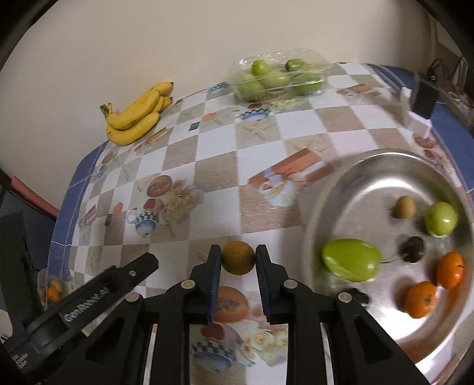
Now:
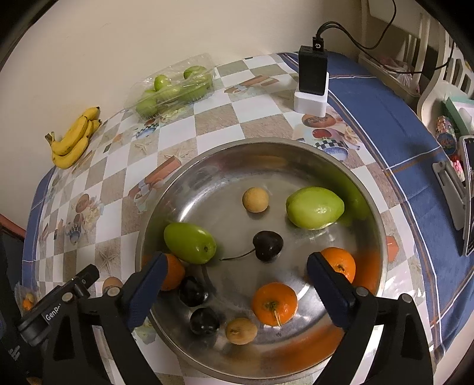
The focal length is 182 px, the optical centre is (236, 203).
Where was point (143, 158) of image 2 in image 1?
[262, 143]
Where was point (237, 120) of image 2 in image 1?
[363, 126]
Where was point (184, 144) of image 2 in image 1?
[316, 137]
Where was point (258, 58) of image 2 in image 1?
[352, 65]
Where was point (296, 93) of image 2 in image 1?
[410, 113]
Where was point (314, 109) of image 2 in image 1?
[420, 129]
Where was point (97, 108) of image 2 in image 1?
[171, 84]
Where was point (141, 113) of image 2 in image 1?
[244, 95]
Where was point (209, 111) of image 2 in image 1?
[330, 109]
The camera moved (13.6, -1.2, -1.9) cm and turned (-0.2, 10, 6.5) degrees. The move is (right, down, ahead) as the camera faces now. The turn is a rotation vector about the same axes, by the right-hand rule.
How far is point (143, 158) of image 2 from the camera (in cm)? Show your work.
Match in image 1: (262, 143)
Lens distortion: too large to triangulate
Estimated depth: about 26.5 cm
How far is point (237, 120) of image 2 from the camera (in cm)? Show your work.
Match in image 1: (363, 126)
Lens distortion: too large to triangulate
Estimated depth: about 25.2 cm
